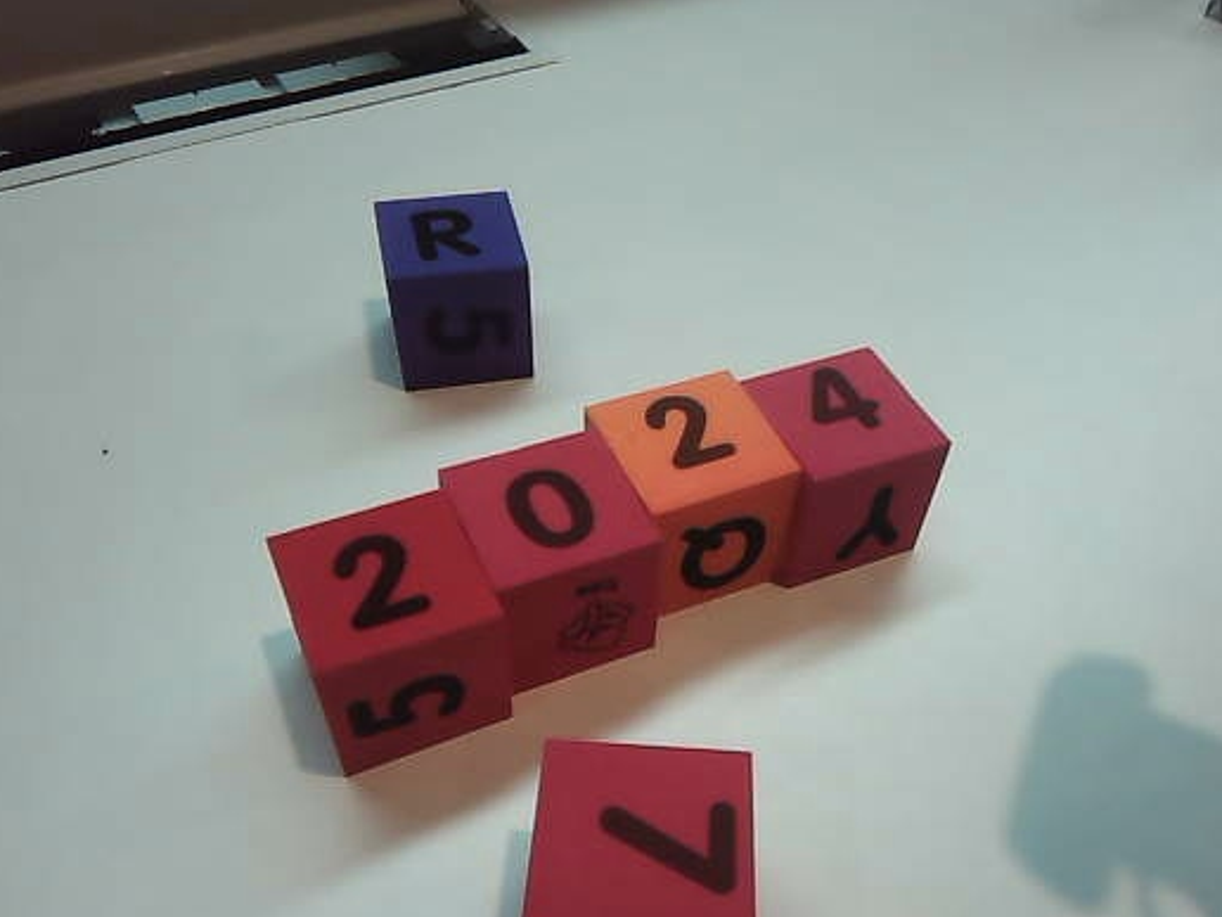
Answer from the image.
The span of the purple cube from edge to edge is 0.05m.
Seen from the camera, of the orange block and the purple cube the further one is the purple cube.
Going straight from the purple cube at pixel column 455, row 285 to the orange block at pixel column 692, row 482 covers 0.13m.
